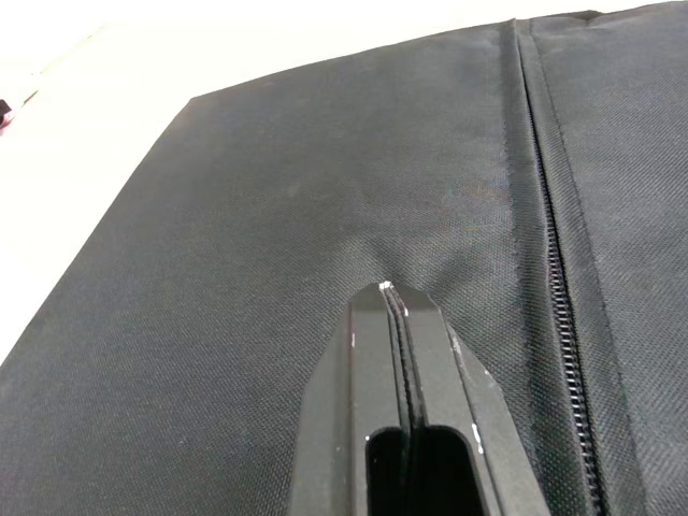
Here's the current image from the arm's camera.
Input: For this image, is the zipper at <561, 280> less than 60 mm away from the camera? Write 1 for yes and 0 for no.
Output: 0
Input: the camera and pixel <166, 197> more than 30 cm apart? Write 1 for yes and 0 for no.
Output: 0
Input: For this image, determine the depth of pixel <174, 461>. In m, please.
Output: approximately 0.118 m
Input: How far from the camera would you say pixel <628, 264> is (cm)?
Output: approximately 10.6 cm
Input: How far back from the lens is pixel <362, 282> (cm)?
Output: approximately 13.0 cm
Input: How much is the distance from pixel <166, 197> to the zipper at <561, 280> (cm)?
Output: approximately 19.6 cm
